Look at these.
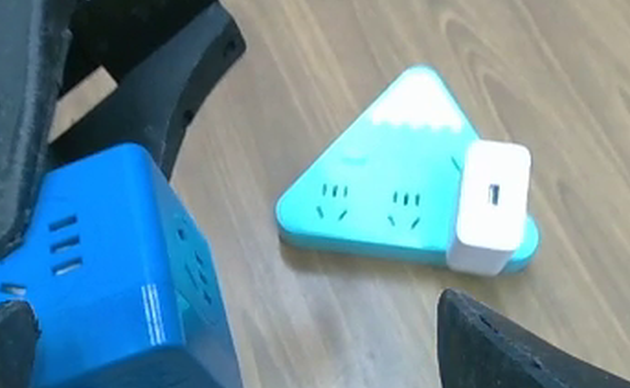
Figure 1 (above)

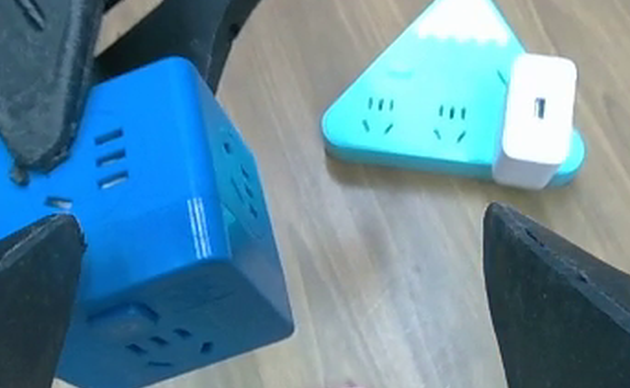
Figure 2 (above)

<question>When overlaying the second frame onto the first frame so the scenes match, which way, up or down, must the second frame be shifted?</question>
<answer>down</answer>
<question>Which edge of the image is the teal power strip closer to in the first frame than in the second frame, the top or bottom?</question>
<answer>bottom</answer>
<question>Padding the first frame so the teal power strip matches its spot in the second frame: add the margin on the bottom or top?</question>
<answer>bottom</answer>
